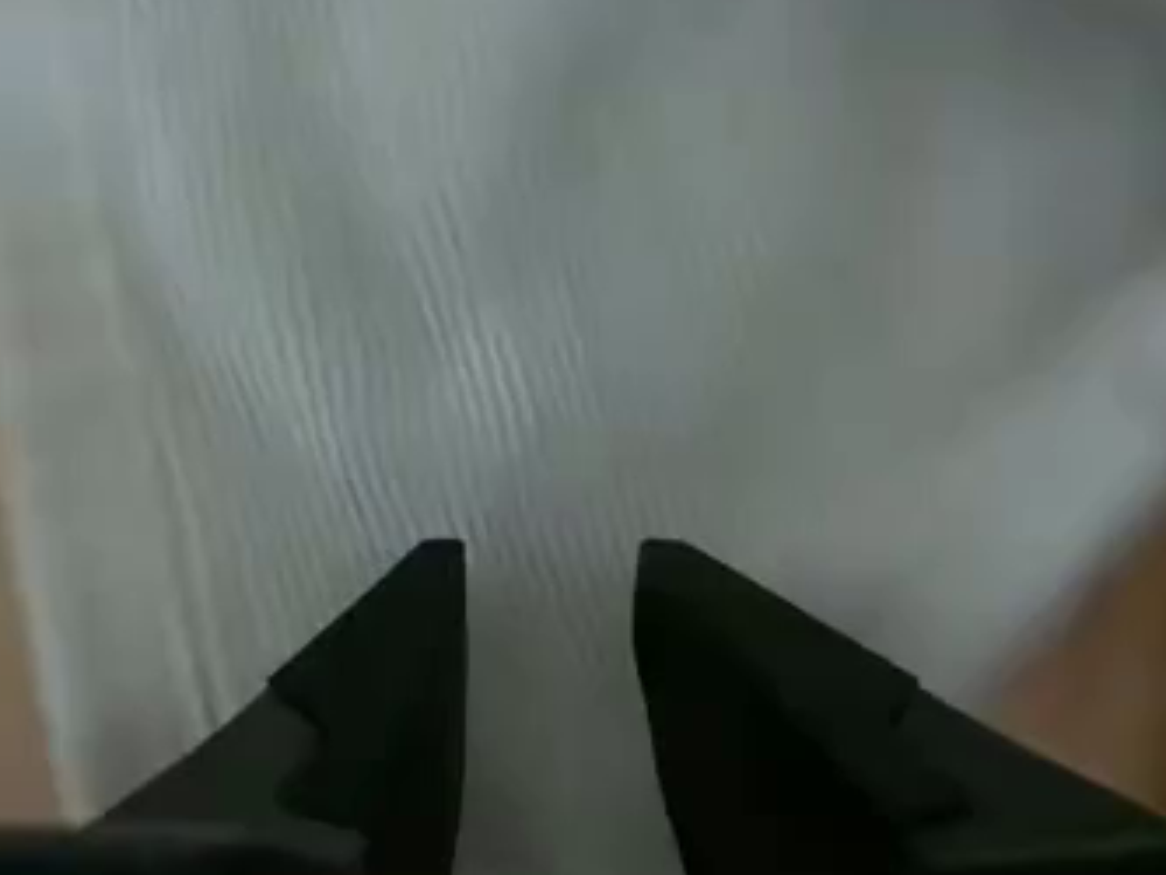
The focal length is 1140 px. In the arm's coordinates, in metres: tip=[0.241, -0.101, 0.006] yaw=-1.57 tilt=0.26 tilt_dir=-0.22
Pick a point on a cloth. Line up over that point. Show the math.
Cloth: pixel (733, 152)
Going straight down, the gripper lands at: (538, 557)
Error right in the image ≈ 0.021 m
Error up in the image ≈ 0.043 m
Image right, in the arm's axes = (cos(yaw), sin(yaw)) = (cos(-1.57), sin(-1.57)) = (0.001, -1.000)
Image up, in the arm's axes = (-sin(yaw), cos(yaw)) = (1.000, 0.001)
Move = error right × image right + error up × image up = 0.021 × (0.001, -1.000) + 0.043 × (1.000, 0.001) = (0.043, -0.021) m
Goal = tip + move = (0.241, -0.101) + (0.043, -0.021) = (0.284, -0.122) m
Distance to move = √(0.043² + (-0.021)²) = 0.048 m
Lined up already (within 0.02 m)? 0.048 ≥ 0.02, so no
